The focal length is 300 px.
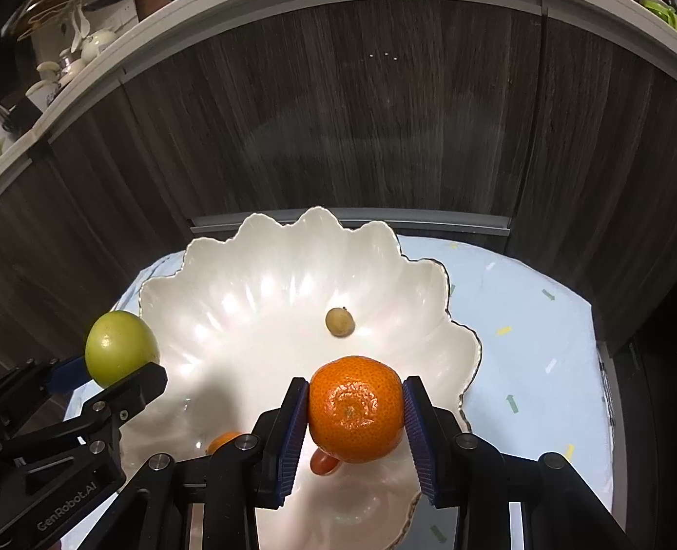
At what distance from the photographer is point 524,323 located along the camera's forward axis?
0.23 metres

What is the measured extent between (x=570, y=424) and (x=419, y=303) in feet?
0.52

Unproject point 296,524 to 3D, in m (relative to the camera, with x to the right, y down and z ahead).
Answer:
(-0.030, 0.160, 0.144)

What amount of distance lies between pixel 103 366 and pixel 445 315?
0.21 metres

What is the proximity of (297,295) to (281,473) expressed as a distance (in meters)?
0.21

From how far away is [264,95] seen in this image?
342 mm

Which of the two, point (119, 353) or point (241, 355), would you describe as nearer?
point (119, 353)

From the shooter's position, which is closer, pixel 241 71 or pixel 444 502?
pixel 444 502

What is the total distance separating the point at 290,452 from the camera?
7.8cm

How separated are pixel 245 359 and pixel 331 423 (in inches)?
6.73

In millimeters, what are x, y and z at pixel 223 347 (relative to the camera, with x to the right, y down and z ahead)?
(-108, 66, 261)

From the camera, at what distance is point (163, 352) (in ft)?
0.78

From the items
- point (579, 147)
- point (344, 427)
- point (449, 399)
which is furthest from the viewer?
point (579, 147)

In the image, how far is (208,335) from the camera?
26.6 centimetres

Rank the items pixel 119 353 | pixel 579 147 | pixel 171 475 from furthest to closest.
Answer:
pixel 579 147, pixel 119 353, pixel 171 475

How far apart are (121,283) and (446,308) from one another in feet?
3.00

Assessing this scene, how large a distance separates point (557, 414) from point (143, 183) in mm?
701

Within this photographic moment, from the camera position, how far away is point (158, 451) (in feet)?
0.58

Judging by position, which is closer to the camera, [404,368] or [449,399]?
[449,399]

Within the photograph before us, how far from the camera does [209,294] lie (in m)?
0.27

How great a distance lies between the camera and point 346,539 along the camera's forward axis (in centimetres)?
11.4

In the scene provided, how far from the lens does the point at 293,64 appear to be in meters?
0.30

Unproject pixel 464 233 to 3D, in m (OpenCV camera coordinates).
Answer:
(0.193, -0.067, 0.432)
